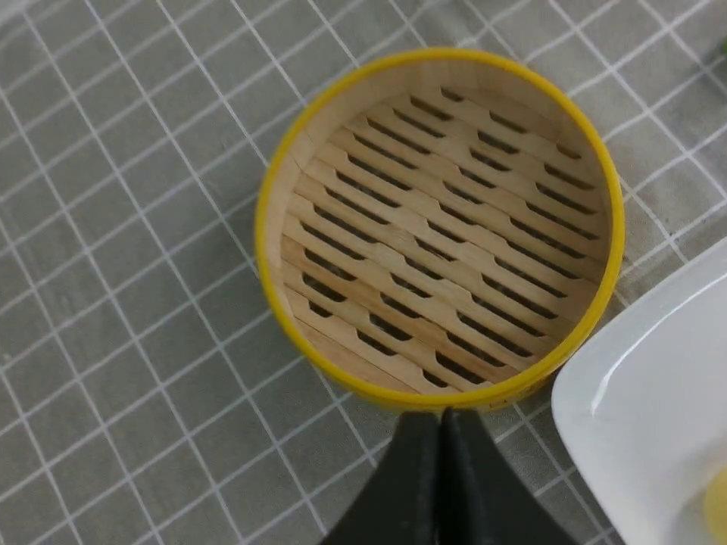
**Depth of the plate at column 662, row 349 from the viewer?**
Roughly 408 mm from the viewpoint.

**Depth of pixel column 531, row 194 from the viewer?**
Roughly 422 mm from the viewpoint.

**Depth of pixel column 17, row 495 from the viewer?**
Roughly 474 mm from the viewpoint.

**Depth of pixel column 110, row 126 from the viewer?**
Roughly 529 mm from the viewpoint.

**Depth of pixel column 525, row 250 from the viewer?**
Roughly 421 mm from the viewpoint.

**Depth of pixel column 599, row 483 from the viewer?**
Roughly 395 mm from the viewpoint.

